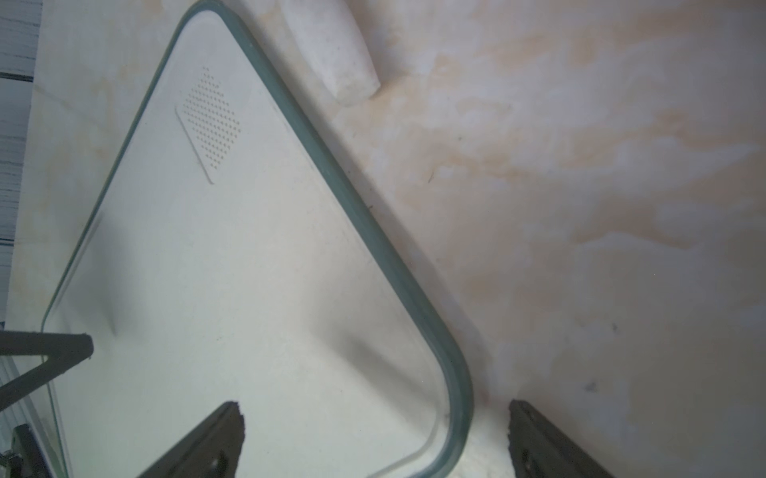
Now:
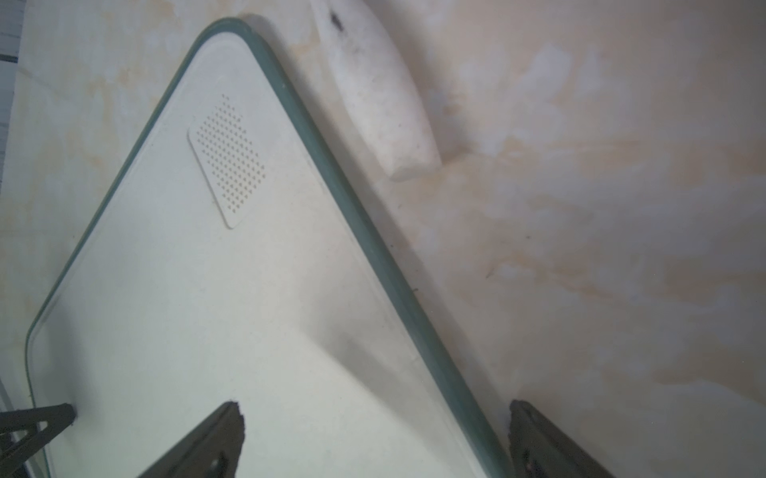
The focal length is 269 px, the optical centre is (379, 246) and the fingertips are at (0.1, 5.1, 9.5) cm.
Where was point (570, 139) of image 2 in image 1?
[487, 45]
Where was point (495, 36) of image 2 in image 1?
out of view
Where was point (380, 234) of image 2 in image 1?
[339, 164]
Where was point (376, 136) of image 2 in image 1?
[321, 62]
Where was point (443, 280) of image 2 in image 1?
[393, 193]
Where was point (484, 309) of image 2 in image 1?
[429, 211]
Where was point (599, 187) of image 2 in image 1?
[513, 81]
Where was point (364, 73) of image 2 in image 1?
[308, 10]
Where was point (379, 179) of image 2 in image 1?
[335, 115]
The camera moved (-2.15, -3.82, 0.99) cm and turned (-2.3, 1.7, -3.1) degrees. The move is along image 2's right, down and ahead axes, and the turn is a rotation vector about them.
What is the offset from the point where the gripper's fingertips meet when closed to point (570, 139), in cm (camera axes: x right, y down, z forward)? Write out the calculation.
In image 1: (487, 45)
Lens distortion: small
Corrected for the turn = (487, 45) rotated by (2.3, -1.7, 3.1) degrees = (492, 36)
Shift in y = 36 - 139 = -103 px
Pixels from centre = 36 - 246 = -210 px
Depth = (focal length · move down - pixels from centre · move ahead) / shift = (269 · (-3.82) - (-210) · 0.99) / (-103) = (-1027.58 - (-207.9)) / (-103) = -819.68 / (-103) = 8.0 cm
Right of the camera ≈ 5.7 cm
Down from the camera ≈ -3.0 cm
Offset = (right, down, depth) - fingertips = (5.7, -3.0, 8.0) - (0.1, 5.1, 9.5) = (5.6, -8.1, -1.5) cm
Between the fingers? no
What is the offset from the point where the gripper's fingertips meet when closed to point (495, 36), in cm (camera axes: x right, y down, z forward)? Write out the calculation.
In image 1: out of view, so can't triangulate
Estimated depth ≈ 9.6 cm
Right of the camera ≈ 4.2 cm
Down from the camera ≈ -7.0 cm
Offset = (right, down, depth) - fingertips = (4.2, -7.0, 9.6) - (0.1, 5.1, 9.5) = (4.1, -12.1, 0.1) cm
Between the fingers? no
